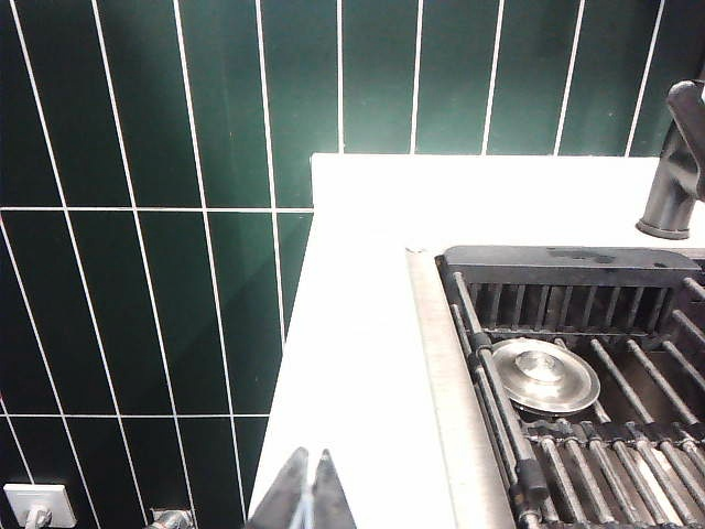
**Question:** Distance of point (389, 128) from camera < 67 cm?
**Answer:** Yep.

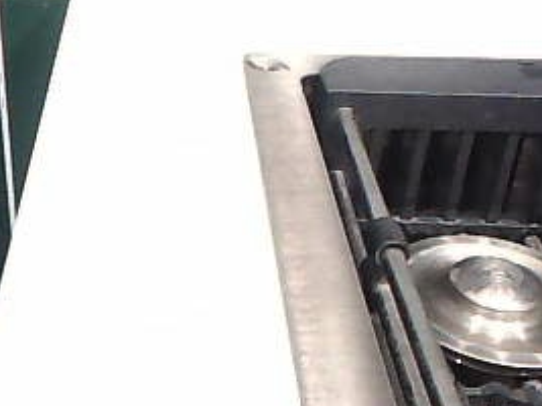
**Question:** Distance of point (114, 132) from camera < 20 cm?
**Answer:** Nope.

